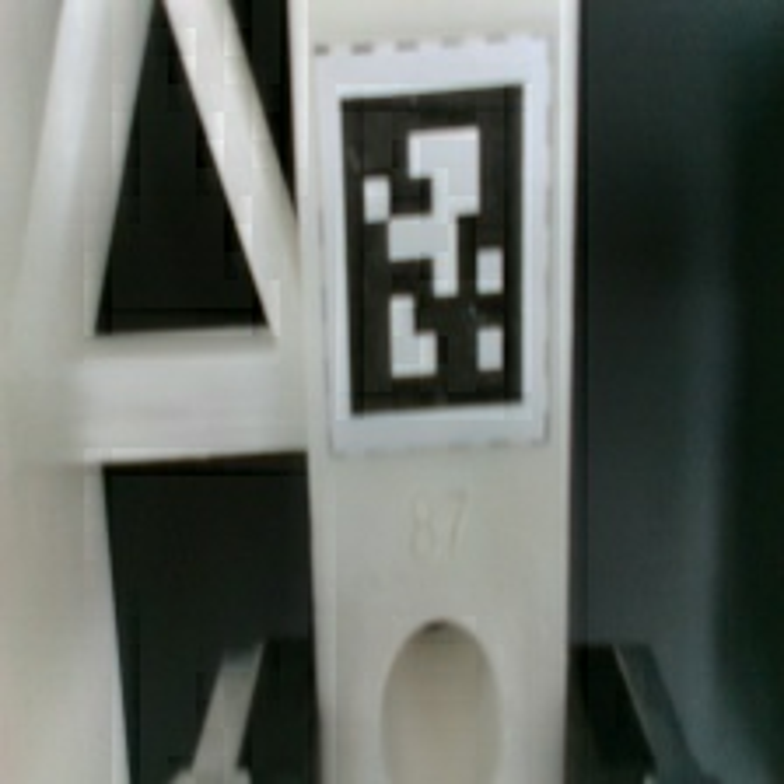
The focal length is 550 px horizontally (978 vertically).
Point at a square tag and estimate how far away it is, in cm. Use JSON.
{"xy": [435, 194], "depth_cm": 6.0}
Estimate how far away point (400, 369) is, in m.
0.062
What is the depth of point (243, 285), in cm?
9.0
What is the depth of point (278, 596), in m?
0.097
